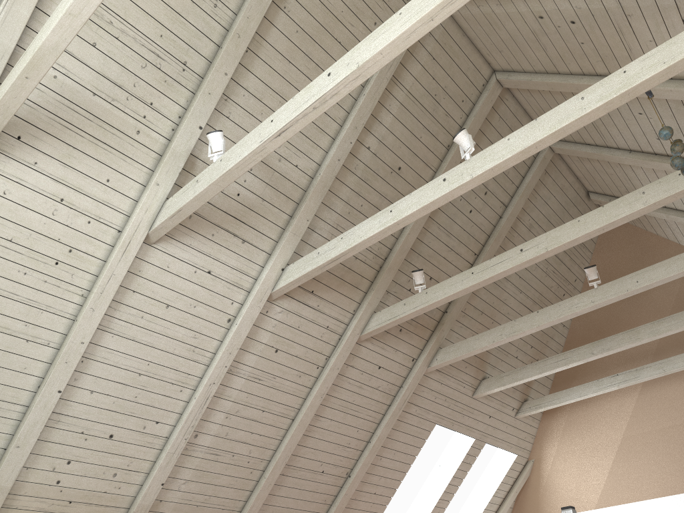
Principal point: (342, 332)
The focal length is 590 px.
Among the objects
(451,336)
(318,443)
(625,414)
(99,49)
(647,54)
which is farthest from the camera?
(625,414)

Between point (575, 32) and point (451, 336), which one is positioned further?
point (451, 336)

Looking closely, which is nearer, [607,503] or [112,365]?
[112,365]

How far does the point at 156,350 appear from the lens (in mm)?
2379

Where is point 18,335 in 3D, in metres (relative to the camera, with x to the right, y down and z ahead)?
(-1.13, 0.01, 2.05)

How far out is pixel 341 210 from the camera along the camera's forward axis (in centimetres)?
263

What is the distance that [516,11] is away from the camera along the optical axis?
2288 mm

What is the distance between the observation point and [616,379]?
151 inches

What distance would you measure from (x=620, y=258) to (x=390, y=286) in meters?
1.84

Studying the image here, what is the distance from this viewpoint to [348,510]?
353 cm

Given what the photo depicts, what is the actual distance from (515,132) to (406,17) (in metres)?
0.60

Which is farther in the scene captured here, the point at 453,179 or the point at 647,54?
the point at 453,179

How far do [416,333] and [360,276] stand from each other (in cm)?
58

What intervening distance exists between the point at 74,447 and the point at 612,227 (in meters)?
2.29

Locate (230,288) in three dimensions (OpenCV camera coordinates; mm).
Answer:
(-466, -187, 2463)

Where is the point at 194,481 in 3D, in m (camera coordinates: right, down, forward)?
(-0.70, 0.70, 2.76)

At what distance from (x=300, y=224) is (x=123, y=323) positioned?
0.82 metres

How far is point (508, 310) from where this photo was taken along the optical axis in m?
3.66

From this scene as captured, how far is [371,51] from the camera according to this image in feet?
5.10

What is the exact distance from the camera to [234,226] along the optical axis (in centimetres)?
236

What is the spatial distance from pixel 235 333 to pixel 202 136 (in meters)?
0.81

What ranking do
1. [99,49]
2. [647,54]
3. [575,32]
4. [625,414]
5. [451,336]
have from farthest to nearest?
[625,414], [451,336], [575,32], [99,49], [647,54]

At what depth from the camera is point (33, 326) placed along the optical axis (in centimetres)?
207
